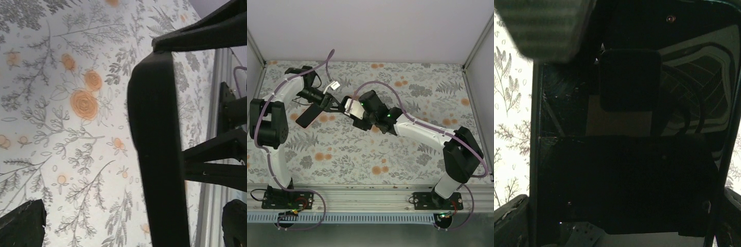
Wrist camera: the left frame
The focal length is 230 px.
Q: State the gripper-frame displacement from the fingertips to the phone at (158,162). Reply in plain English.
A: The fingertips need to go 0.6 cm to the right, 3.7 cm up and 1.9 cm back.
